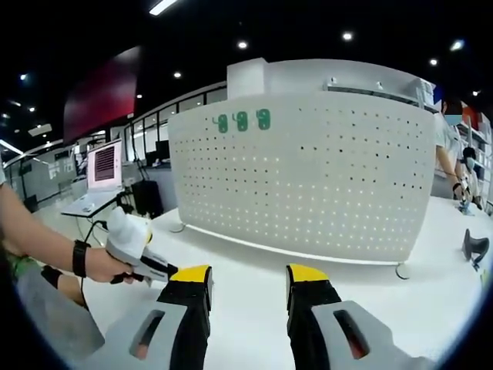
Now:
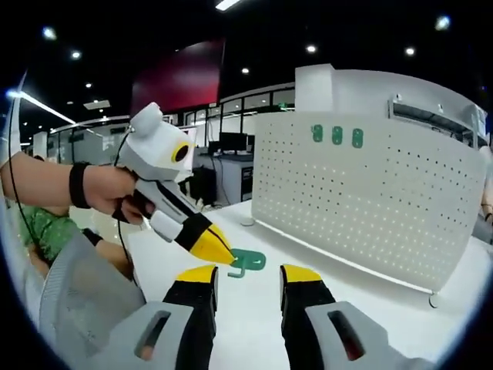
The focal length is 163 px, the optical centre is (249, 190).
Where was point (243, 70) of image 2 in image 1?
[175, 75]
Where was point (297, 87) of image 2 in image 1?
[229, 85]
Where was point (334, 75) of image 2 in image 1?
[266, 68]
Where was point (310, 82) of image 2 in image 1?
[241, 78]
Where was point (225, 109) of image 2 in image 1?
[161, 117]
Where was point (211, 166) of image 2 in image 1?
[151, 178]
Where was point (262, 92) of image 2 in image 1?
[195, 95]
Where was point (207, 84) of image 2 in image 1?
[126, 95]
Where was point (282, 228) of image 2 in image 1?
[215, 229]
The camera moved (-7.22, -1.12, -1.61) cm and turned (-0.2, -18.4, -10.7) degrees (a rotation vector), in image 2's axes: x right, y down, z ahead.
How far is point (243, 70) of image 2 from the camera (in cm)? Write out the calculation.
In image 1: (175, 75)
Lens distortion: too large to triangulate
Depth: about 268.4 cm
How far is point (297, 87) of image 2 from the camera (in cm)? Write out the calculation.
In image 1: (229, 85)
Lens distortion: too large to triangulate
Depth: about 239.0 cm
